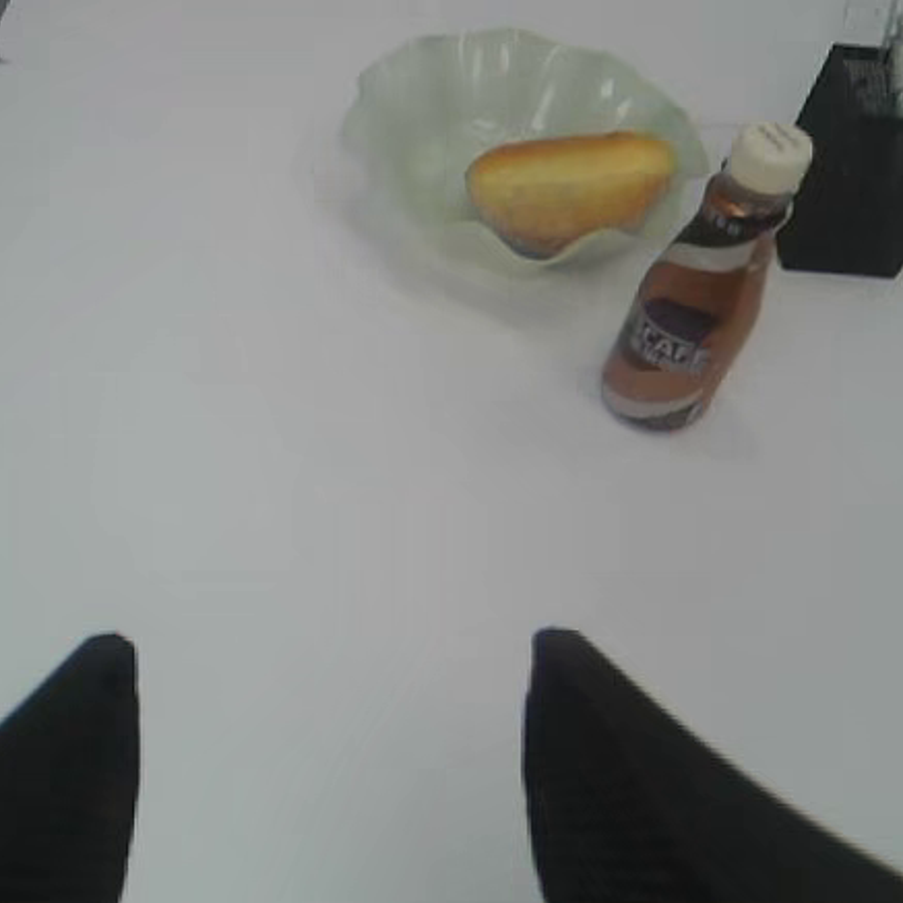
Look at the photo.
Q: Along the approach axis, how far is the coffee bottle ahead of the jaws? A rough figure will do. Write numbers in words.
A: Fourteen inches
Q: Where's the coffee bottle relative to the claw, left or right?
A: Right
